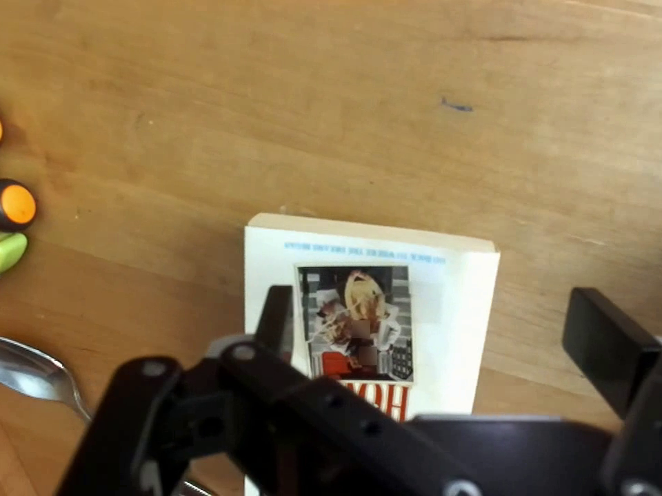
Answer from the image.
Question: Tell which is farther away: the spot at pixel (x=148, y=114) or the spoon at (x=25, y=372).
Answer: spoon at (x=25, y=372)

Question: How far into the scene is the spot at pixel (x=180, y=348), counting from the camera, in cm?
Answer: 30.5

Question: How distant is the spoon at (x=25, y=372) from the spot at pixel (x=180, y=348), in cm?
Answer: 10.1

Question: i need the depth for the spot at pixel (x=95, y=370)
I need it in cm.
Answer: 32.3

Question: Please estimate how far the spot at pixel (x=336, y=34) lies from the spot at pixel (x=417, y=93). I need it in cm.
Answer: 4.5

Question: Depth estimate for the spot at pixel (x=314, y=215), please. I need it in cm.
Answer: 26.0

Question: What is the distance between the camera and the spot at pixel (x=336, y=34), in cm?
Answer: 23.0

